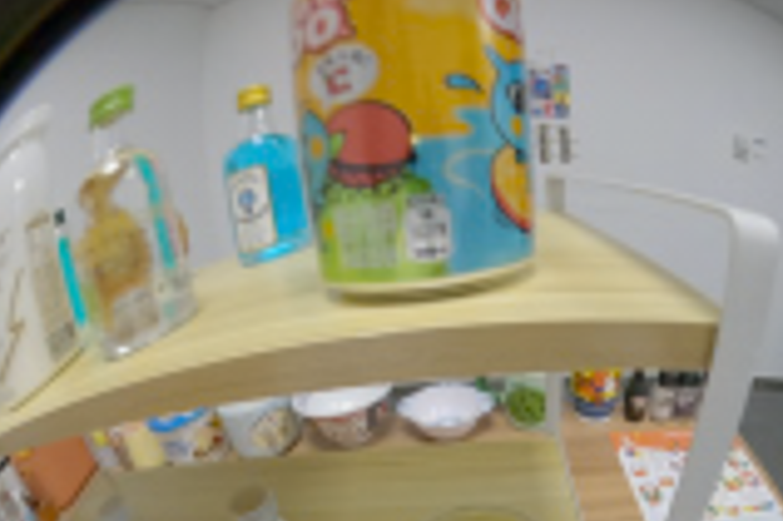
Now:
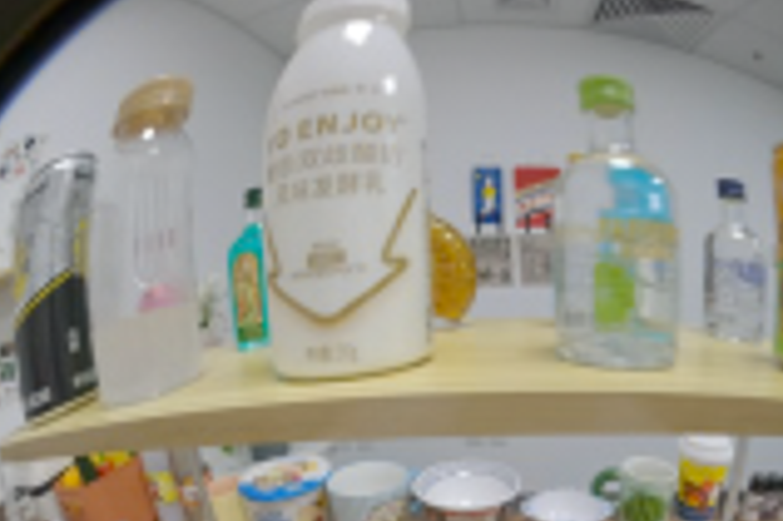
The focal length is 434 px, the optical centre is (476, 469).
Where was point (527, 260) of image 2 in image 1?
hidden
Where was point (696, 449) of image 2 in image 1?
hidden
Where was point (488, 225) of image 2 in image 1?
hidden
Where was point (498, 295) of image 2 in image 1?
hidden
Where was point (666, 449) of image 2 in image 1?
hidden
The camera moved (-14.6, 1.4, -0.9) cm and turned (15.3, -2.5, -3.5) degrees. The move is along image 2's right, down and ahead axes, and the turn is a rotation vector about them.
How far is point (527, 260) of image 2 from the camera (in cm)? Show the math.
In image 1: hidden, so can't triangulate
Depth by eye ~ 170.9 cm
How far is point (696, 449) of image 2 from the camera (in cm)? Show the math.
In image 1: hidden, so can't triangulate
Depth by eye ~ 56.6 cm
